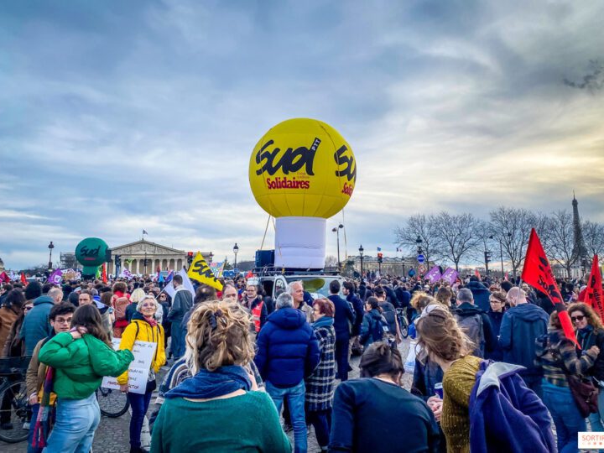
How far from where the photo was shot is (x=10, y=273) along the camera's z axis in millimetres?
44648

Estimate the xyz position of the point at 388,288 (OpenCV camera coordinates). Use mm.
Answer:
(3424, 2428, 16644)

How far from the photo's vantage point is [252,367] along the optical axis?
320cm

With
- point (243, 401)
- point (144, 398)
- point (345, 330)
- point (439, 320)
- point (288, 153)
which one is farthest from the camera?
point (288, 153)

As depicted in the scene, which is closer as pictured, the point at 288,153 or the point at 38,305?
the point at 38,305

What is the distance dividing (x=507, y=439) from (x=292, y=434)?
4797 millimetres

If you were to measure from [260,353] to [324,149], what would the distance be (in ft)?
44.4

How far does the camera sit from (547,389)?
15.2 feet

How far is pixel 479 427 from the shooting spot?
7.04ft

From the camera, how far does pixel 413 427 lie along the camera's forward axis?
2491mm

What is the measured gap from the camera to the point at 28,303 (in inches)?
283

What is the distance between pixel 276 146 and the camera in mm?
17663

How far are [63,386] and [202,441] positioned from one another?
8.32 ft

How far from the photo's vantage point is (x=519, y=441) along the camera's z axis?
2162 mm

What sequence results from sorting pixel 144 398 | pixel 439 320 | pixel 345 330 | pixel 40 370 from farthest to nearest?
pixel 345 330 > pixel 144 398 > pixel 40 370 > pixel 439 320

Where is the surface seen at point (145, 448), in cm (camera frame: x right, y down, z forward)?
(-195, 277, 533)

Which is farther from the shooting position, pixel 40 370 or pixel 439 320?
pixel 40 370

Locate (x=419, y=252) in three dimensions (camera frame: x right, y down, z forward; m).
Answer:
(8.51, 1.85, 30.45)

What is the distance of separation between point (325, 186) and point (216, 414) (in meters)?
15.7

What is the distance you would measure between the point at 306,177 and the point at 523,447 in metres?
15.4

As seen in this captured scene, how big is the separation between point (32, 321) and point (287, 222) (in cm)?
1280

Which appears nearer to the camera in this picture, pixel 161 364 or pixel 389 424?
pixel 389 424

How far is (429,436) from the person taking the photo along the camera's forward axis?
2566 mm
